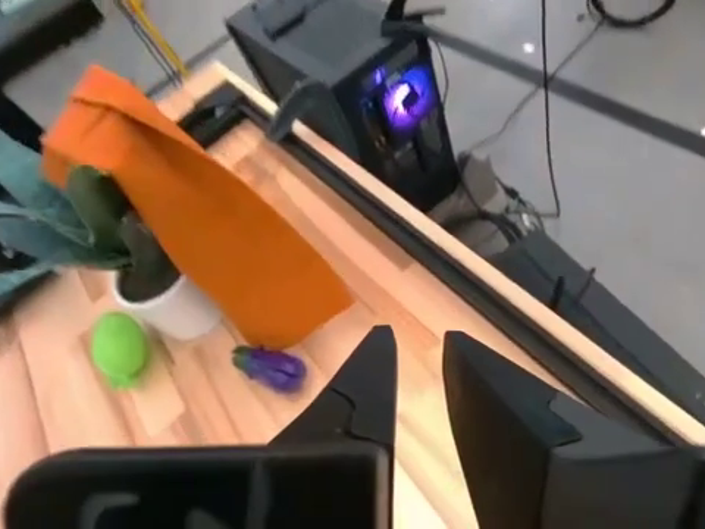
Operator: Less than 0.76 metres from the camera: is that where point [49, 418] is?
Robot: yes
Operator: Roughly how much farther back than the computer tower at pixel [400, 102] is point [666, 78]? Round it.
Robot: approximately 0.46 metres
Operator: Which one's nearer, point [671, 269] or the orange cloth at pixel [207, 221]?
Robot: the orange cloth at pixel [207, 221]
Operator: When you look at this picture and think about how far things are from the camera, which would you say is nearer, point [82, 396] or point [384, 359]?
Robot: point [384, 359]
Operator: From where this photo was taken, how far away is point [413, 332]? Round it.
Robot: approximately 0.42 metres
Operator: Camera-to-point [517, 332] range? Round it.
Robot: approximately 0.38 metres
